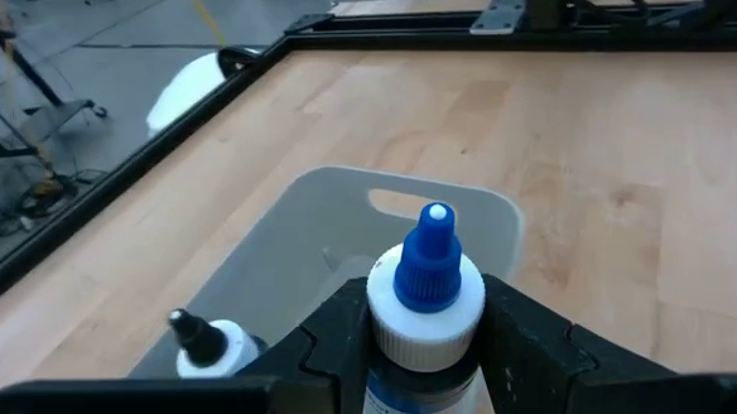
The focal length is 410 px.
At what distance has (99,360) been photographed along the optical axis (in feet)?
0.964

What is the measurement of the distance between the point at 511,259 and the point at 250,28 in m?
3.808

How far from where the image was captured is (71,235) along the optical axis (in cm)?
41.6

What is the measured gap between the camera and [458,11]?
54.4 cm

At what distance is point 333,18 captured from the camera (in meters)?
0.639

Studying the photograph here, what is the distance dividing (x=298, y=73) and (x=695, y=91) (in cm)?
44.8

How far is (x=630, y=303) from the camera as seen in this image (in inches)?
9.06

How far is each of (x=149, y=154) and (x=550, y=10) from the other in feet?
1.563

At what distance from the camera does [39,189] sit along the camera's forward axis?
231.5cm

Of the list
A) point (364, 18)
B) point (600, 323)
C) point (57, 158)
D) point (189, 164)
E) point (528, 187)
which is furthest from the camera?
point (57, 158)

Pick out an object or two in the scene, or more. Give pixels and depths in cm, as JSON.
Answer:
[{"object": "food coloring bottle", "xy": [425, 314], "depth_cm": 8.7}]

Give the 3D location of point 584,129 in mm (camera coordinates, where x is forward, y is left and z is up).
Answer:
(348, -187, 67)

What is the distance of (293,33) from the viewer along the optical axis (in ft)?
2.072

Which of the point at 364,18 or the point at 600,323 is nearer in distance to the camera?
the point at 600,323

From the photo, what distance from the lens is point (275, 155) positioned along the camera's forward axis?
431mm

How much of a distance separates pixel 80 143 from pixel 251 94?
2.673 metres

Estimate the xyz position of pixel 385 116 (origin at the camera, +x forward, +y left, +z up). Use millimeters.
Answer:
(436, -18, 95)

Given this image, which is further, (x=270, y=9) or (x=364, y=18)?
(x=270, y=9)
